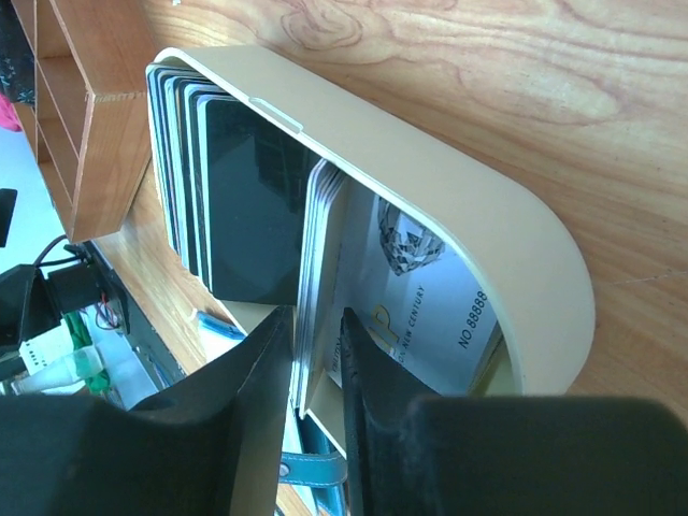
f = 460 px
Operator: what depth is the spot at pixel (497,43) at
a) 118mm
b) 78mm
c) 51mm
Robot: a)
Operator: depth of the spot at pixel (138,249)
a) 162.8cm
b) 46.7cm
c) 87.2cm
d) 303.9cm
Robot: b)
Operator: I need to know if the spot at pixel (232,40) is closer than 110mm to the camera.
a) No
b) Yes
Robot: a)
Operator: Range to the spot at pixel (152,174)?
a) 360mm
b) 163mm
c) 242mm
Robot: a)
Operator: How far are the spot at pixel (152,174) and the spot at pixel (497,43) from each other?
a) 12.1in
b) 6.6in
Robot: a)
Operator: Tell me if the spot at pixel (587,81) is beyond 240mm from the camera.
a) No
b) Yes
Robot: a)
